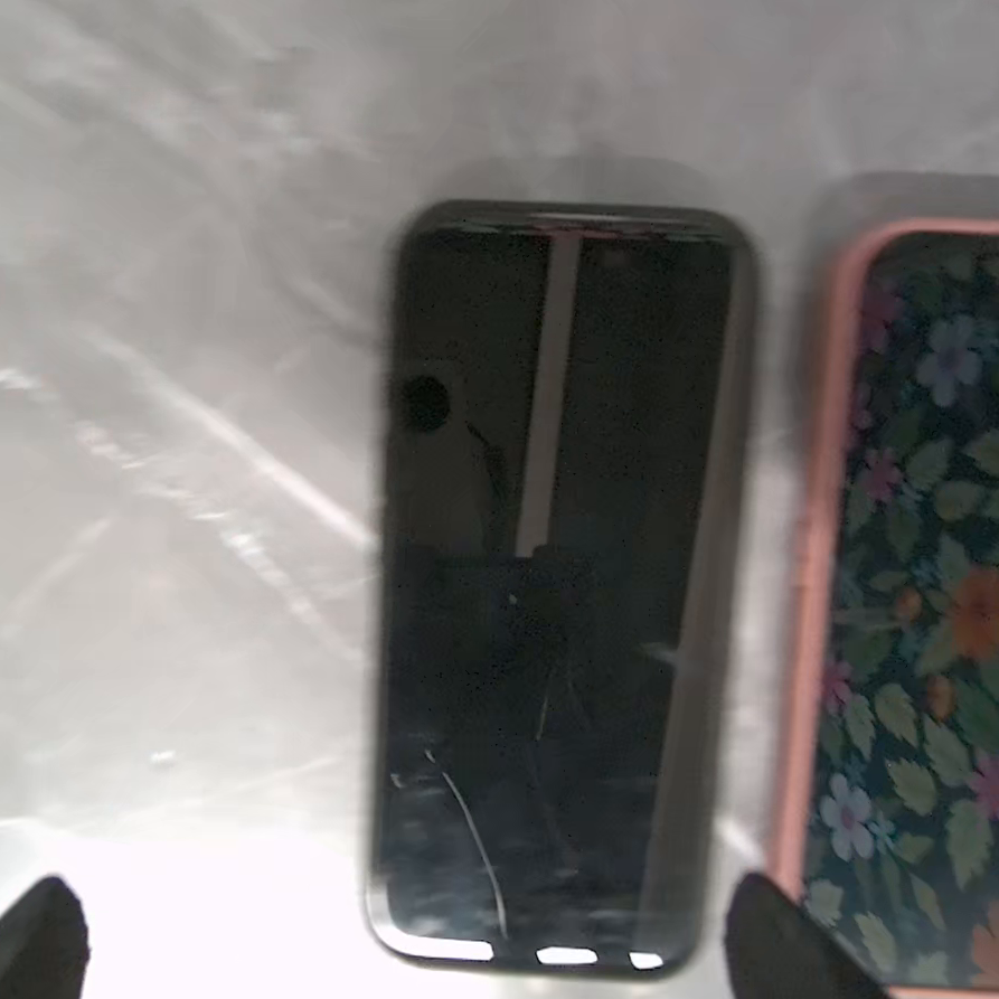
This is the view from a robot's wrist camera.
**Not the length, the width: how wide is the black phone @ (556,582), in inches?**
2.9

